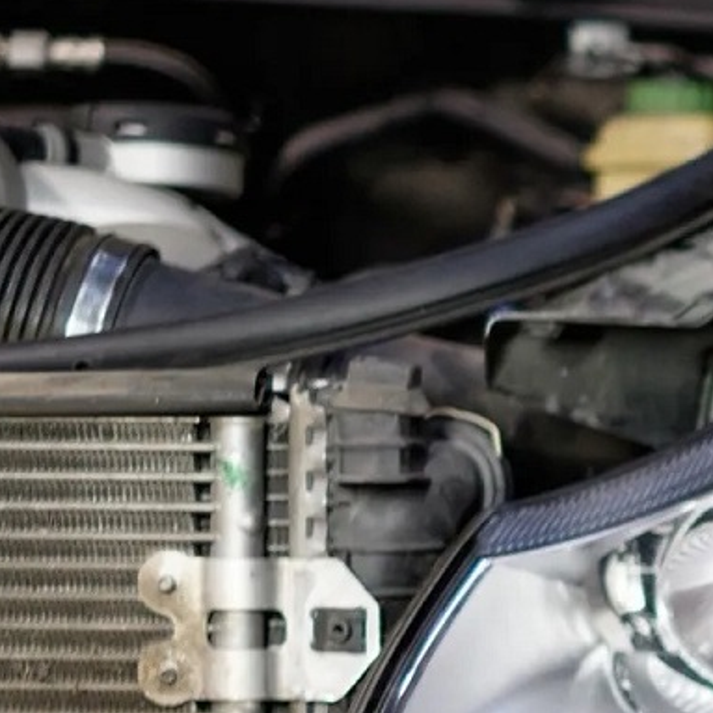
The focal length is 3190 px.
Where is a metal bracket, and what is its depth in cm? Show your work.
Location: (280, 650)
Edges: (146, 645), (378, 632)
Apparent size = sqrt((378 - 146)^2 + (645 - 632)^2) = 232 px
Real size: about 10.3 cm
Depth = focal length * real size / apparent size = 3190 * 10.3 / 232 = 141.6 cm
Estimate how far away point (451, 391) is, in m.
1.492
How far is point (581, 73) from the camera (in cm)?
182.5
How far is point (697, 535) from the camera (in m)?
1.430
